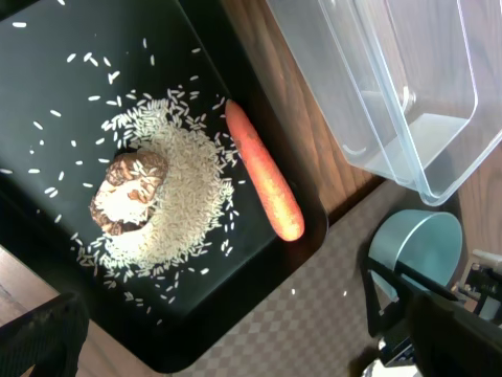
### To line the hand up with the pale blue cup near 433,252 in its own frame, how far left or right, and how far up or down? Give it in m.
To line the gripper up with the pale blue cup near 433,252 in its own frame, it should move 0.235 meters right and 0.191 meters down.

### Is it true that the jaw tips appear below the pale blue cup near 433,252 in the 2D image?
Yes.

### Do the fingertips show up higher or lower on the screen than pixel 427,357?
In the picture, the fingertips appear higher than pixel 427,357.

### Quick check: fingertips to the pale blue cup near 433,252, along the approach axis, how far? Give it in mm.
The fingertips would draw even with the pale blue cup near 433,252 after a forward move of 282 millimeters.

